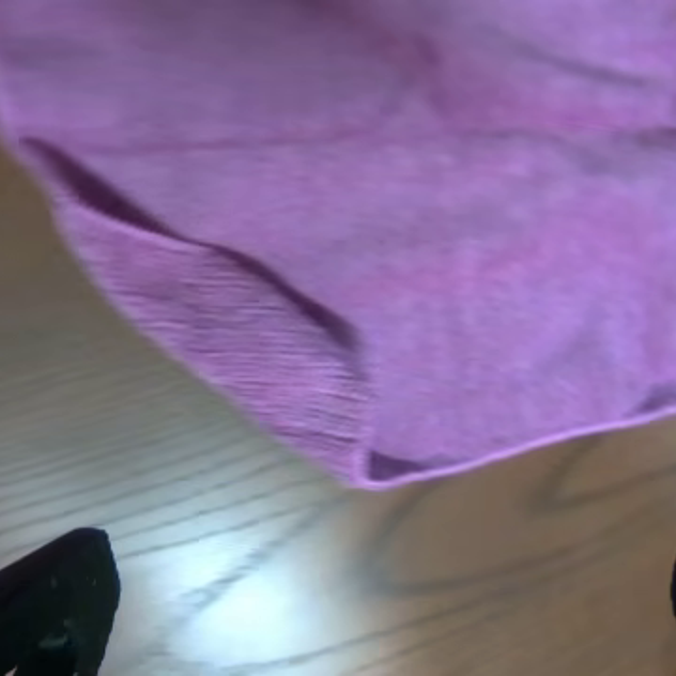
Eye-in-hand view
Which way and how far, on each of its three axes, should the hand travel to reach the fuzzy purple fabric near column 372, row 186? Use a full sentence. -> Head 5 millimeters to the left, 17 millimeters up and 184 millimeters forward.
